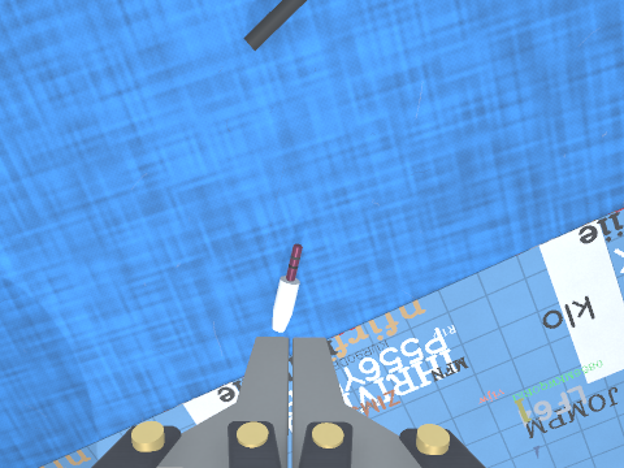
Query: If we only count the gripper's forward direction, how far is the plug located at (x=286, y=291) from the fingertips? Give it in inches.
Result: 3.0 in
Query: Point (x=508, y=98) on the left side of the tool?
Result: nope
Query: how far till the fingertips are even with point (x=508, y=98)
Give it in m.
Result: 0.091 m
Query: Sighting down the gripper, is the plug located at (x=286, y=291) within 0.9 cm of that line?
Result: nope
